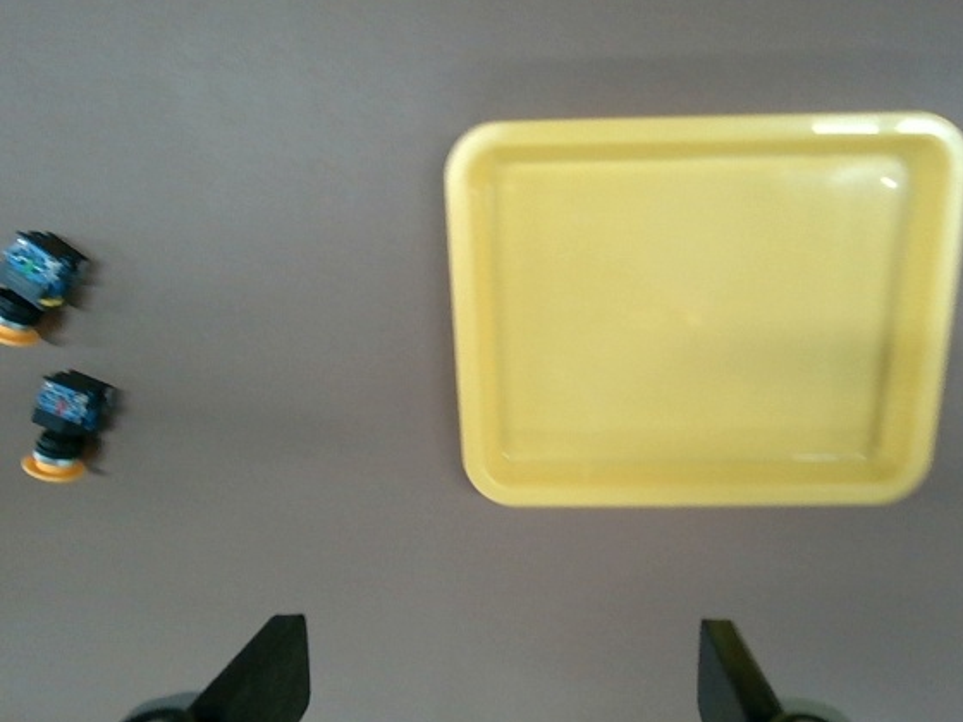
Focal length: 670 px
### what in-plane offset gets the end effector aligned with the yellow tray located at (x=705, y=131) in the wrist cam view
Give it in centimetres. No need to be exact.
right 11, up 19

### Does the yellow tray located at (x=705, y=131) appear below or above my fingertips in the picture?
above

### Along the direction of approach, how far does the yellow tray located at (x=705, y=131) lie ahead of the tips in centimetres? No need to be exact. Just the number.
28

